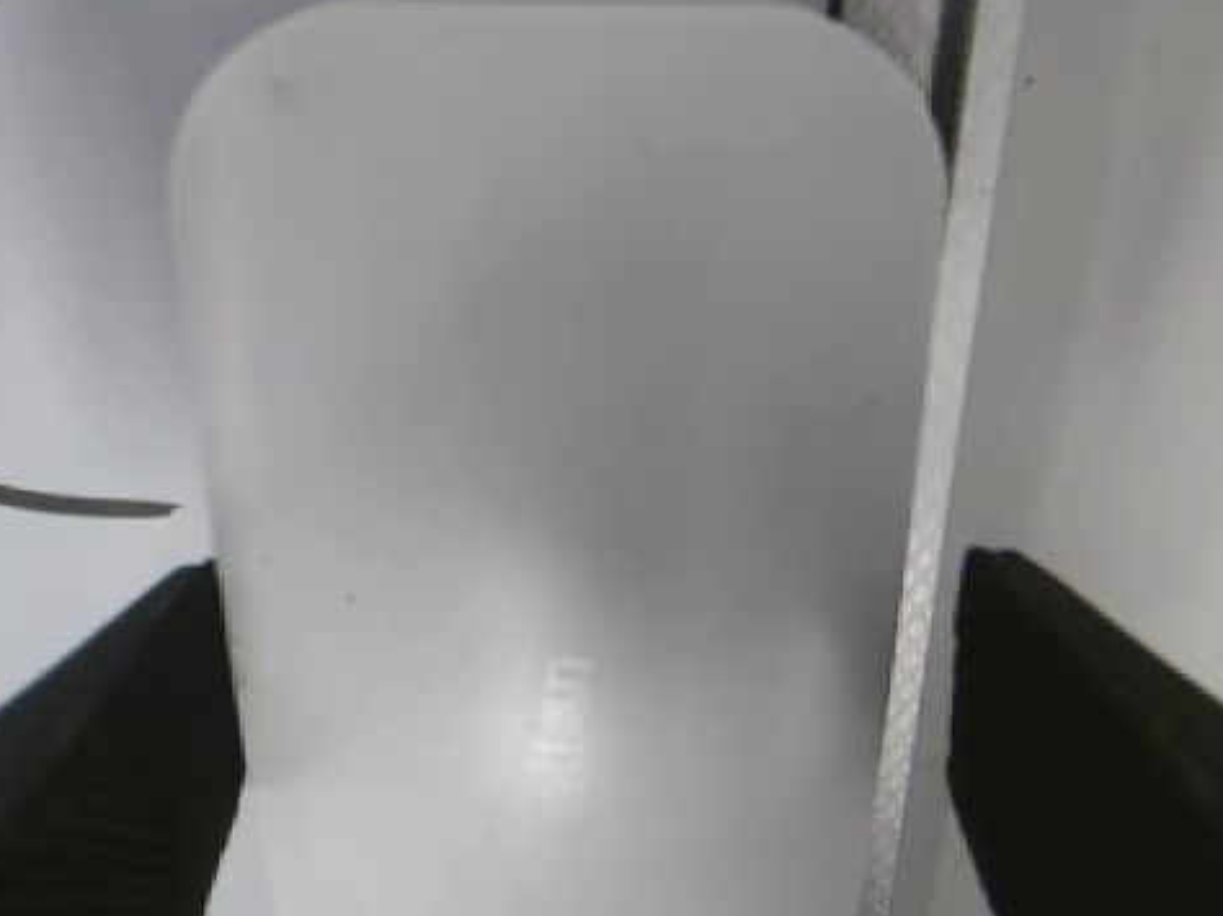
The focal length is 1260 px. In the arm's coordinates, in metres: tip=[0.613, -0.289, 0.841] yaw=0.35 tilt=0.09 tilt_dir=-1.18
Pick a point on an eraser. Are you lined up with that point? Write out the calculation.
Eraser: at (553, 455)
Where the gripper would land: (597, 644)
Gap right in the image: about -0.004 m
Gap up in the image: about 0.024 m
Image right, in the arm's axes = (cos(yaw), sin(yaw)) = (cos(0.35), sin(0.35)) = (0.939, 0.343)
Image up, in the arm's axes = (-sin(yaw), cos(yaw)) = (-0.343, 0.939)
Move = gap right * image right + gap up * image up = -0.004 * (0.939, 0.343) + 0.024 * (-0.343, 0.939) = (-0.012, 0.021) m
Target = tip + move = (0.613, -0.289) + (-0.012, 0.021) = (0.601, -0.268) m
Length of the move = sqrt((-0.012)^2 + 0.021^2) = 0.024 m
Lined up (within 0.02 m)? 0.024 >= 0.02, so no
